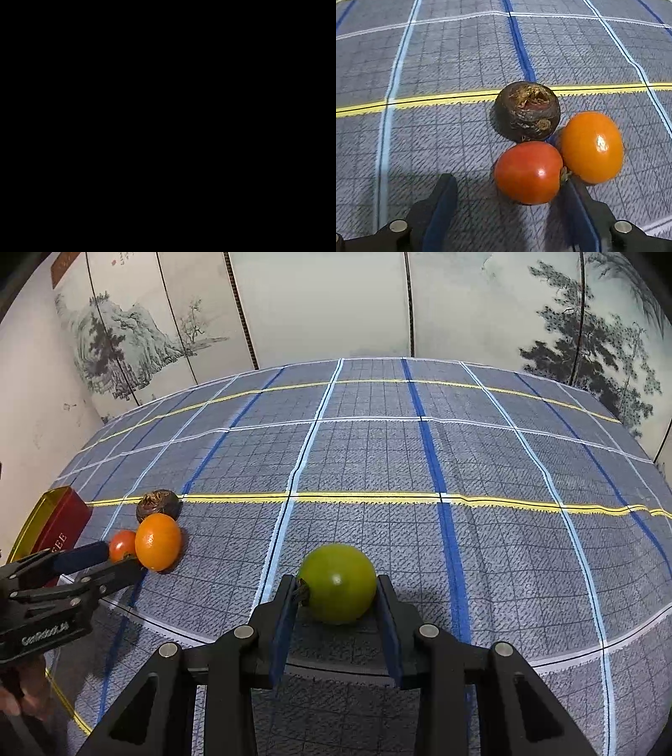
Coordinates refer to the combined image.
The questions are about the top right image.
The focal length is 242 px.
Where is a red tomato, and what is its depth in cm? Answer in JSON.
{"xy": [528, 172], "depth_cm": 10.6}
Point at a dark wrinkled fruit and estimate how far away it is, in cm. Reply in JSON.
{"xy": [527, 111], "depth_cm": 13.1}
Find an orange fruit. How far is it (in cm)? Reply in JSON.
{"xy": [591, 146], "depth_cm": 11.3}
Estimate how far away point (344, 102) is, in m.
0.156
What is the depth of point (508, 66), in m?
0.184
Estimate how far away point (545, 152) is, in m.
0.112
